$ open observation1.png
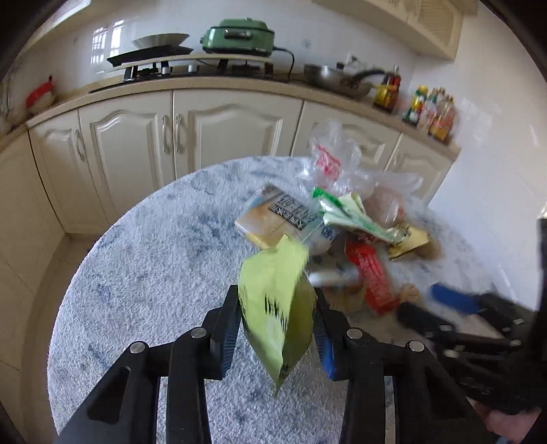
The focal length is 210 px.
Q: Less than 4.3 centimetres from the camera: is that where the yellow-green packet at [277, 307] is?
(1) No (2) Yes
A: 1
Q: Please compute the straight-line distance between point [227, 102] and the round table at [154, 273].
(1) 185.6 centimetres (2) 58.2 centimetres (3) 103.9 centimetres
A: 2
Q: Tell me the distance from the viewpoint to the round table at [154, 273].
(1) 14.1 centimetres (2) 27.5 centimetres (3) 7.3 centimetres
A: 1
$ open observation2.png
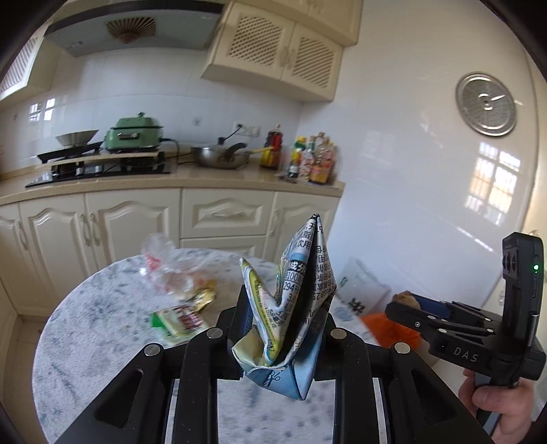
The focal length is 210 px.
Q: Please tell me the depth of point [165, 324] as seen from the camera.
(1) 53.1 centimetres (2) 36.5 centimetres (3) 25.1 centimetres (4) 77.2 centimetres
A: 3
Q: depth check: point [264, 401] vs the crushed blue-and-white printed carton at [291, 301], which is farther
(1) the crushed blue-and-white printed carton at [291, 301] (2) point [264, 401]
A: 2
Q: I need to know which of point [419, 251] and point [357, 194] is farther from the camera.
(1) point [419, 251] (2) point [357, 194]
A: 2
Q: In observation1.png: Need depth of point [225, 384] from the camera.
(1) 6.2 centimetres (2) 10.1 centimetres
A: 2
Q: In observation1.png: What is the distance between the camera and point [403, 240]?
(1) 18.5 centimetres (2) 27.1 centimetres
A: 1
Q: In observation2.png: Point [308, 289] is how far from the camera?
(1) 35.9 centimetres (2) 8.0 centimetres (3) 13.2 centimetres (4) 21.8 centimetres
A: 2
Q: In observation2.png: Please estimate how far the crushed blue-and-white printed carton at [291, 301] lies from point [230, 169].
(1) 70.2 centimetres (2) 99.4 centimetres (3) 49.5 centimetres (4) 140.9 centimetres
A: 2
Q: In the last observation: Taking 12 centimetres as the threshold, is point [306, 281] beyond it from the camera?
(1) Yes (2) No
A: 2
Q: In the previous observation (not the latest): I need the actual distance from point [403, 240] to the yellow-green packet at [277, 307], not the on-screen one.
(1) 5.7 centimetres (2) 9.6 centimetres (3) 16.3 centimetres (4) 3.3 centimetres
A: 3
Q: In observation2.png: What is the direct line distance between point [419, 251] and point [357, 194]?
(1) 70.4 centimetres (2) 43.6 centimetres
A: 2
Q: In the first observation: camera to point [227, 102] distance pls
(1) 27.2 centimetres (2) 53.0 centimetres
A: 2
